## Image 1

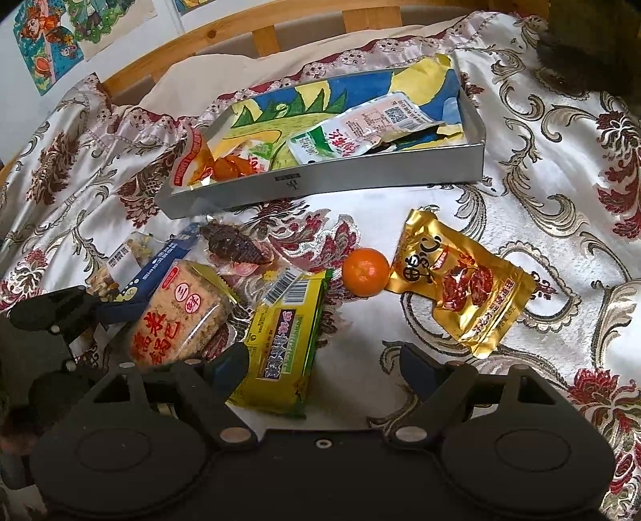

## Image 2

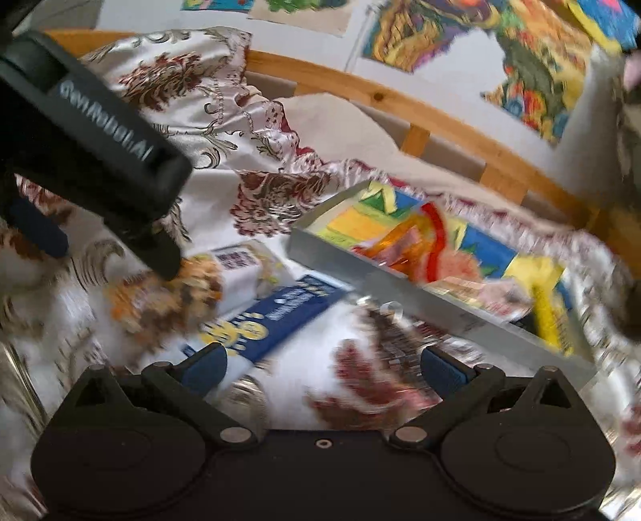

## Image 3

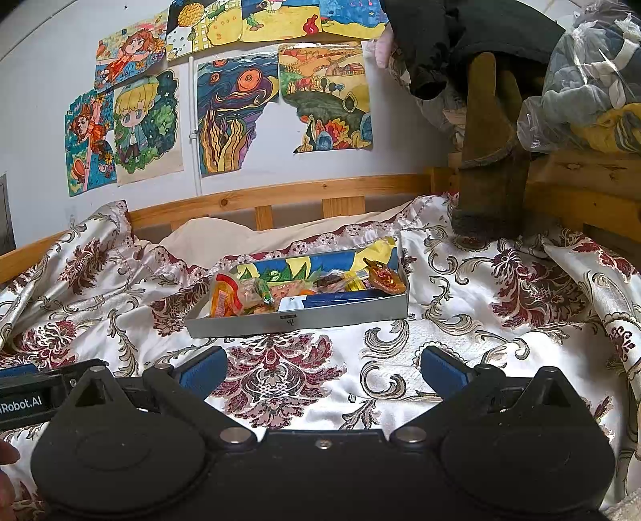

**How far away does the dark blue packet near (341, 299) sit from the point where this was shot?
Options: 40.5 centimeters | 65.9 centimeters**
40.5 centimeters

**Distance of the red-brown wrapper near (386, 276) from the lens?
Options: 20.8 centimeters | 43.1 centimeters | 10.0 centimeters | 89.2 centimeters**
43.1 centimeters

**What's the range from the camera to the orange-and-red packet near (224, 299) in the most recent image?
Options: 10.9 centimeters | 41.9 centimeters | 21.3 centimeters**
41.9 centimeters

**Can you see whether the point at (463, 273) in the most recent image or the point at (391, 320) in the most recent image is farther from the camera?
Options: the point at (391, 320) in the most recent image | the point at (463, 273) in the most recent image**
the point at (463, 273) in the most recent image

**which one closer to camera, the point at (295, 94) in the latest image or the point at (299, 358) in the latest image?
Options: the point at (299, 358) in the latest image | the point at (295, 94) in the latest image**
the point at (299, 358) in the latest image

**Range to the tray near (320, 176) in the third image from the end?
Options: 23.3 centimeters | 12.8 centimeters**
23.3 centimeters

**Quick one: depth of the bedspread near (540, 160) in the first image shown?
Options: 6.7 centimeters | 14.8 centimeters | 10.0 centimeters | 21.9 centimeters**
21.9 centimeters

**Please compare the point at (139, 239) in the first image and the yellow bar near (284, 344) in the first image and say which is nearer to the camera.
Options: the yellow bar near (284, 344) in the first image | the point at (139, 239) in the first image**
the yellow bar near (284, 344) in the first image

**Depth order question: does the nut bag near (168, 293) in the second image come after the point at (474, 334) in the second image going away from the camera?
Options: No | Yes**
No

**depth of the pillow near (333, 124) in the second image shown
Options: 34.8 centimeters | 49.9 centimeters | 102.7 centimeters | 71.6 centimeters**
49.9 centimeters

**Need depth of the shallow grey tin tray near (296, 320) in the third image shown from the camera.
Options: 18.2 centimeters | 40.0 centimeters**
40.0 centimeters

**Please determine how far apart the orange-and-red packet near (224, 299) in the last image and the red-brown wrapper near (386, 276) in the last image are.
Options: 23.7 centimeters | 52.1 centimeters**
23.7 centimeters

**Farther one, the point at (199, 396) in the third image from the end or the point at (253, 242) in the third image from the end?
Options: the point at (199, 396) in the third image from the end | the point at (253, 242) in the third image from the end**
the point at (253, 242) in the third image from the end

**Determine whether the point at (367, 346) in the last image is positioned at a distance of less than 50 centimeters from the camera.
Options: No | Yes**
Yes

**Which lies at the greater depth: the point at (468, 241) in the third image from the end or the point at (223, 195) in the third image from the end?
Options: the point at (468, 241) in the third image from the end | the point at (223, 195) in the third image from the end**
the point at (223, 195) in the third image from the end

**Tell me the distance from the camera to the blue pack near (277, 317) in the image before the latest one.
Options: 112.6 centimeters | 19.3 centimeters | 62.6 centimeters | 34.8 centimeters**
19.3 centimeters

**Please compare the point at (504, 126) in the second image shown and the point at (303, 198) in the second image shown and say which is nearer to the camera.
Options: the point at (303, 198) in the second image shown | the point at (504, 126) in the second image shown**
the point at (303, 198) in the second image shown

